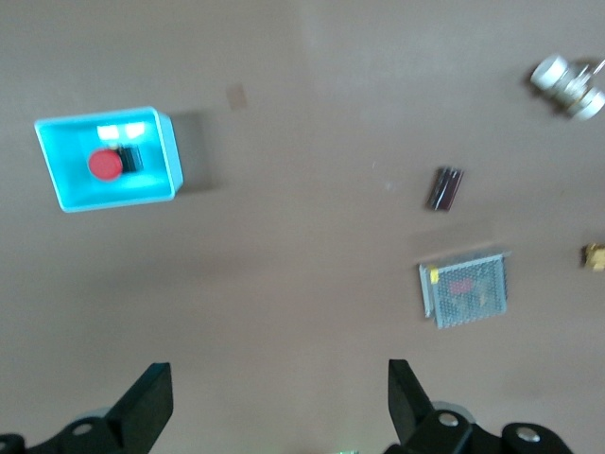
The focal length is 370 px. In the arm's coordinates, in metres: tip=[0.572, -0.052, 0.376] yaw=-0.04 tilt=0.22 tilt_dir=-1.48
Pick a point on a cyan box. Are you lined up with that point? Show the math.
Cyan box: at (58, 181)
Where the gripper would land: (290, 193)
Gap right in the image ≈ -0.285 m
Gap up in the image ≈ 0.038 m
Image right, in the arm's axes = (cos(yaw), sin(yaw)) = (cos(-0.04), sin(-0.04)) = (0.999, -0.040)
Image up, in the arm's axes = (-sin(yaw), cos(yaw)) = (0.040, 0.999)
Move = gap right × image right + gap up × image up = -0.285 × (0.999, -0.040) + 0.038 × (0.040, 0.999) = (-0.283, 0.049) m
Target = tip + move = (0.572, -0.052) + (-0.283, 0.049) = (0.289, -0.003) m
Distance to move = √((-0.283)² + 0.049²) = 0.287 m
Lined up (within 0.02 m)? 0.287 ≥ 0.02, so no
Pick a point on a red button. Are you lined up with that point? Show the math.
Red button: at (106, 165)
Where the gripper would land: (290, 193)
Gap right in the image ≈ -0.218 m
Gap up in the image ≈ 0.055 m
Image right, in the arm's axes = (cos(yaw), sin(yaw)) = (cos(-0.04), sin(-0.04)) = (0.999, -0.040)
Image up, in the arm's axes = (-sin(yaw), cos(yaw)) = (0.040, 0.999)
Move = gap right × image right + gap up × image up = -0.218 × (0.999, -0.040) + 0.055 × (0.040, 0.999) = (-0.216, 0.064) m
Target = tip + move = (0.572, -0.052) + (-0.216, 0.064) = (0.356, 0.012) m
Distance to move = √((-0.216)² + 0.064²) = 0.225 m
Lined up (within 0.02 m)? 0.225 ≥ 0.02, so no
